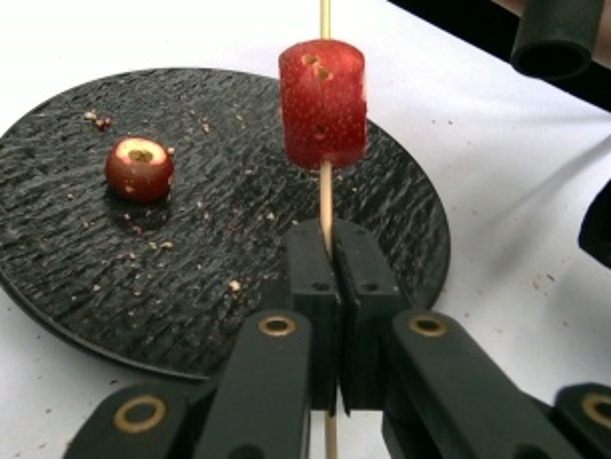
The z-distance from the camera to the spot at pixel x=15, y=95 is 24cm.
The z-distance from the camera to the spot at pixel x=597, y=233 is 18cm.
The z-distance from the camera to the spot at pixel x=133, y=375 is 15cm.
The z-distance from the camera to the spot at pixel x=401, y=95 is 36cm.
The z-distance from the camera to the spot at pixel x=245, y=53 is 35cm.
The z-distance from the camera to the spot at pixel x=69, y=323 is 13cm.
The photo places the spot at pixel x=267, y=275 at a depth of 18cm.
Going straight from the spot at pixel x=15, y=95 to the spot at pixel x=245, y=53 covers 18cm.
